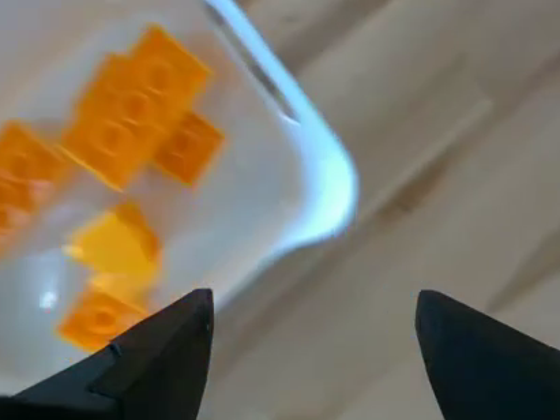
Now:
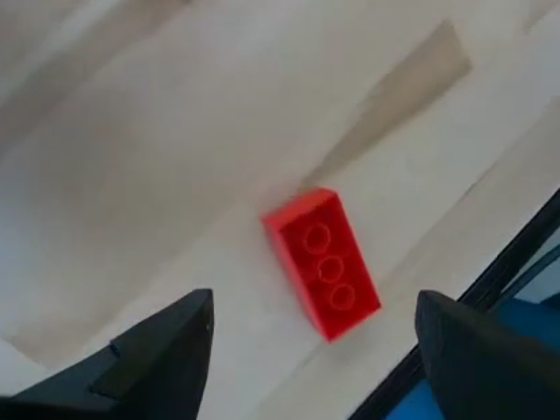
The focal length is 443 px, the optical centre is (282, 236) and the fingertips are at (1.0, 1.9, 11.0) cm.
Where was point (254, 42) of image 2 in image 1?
[447, 232]
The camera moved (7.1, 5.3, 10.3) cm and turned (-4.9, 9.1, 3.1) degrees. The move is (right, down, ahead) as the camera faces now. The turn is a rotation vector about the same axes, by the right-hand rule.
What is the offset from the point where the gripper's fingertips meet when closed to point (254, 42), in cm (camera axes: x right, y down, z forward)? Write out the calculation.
Same point in image 1: (447, 232)
Lens distortion: small
Without the rotation = (447, 232) rotated by (4.9, -9.1, -3.1) degrees = (370, 188)
Disparity in y = 188 - 42 = 146 px
Pixels from centre = 188 - 236 = -48 px
Depth = (focal length * move down - pixels from centre * move ahead) / disparity = (443 * 5.3 - (-48) * 10.3) / 146 = (2347.9 - (-494.4)) / 146 = 2842.3 / 146 = 19.5 cm
Right of the camera = (x - centre x) * depth / focal length = (254 - 282) * 19.5 / 443 = -1.2 cm
Down from the camera = (y - centre y) * depth / focal length = (42 - 236) * 19.5 / 443 = -8.5 cm
Offset = (right, down, depth) - fingertips = (-1.2, -8.5, 19.5) - (1.0, 1.9, 11.0) = (-2.2, -10.4, 8.5) cm
Between the fingers? no
